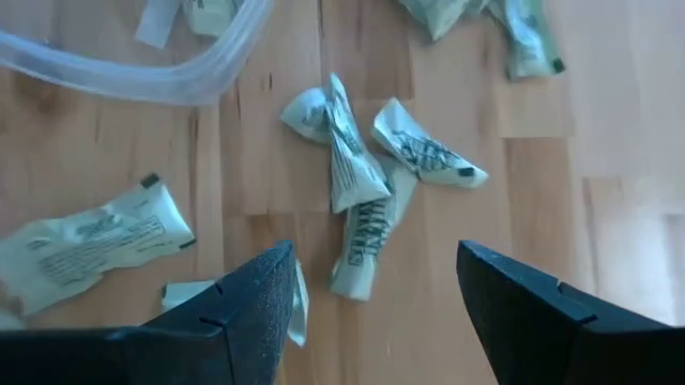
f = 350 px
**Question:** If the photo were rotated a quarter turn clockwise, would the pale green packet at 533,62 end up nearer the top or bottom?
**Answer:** bottom

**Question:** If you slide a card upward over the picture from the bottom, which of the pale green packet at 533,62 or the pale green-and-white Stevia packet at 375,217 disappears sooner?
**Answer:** the pale green-and-white Stevia packet

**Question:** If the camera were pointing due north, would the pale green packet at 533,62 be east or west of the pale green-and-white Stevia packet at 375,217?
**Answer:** east

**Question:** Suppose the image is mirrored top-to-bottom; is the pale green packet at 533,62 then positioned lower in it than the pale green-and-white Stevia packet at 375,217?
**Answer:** yes

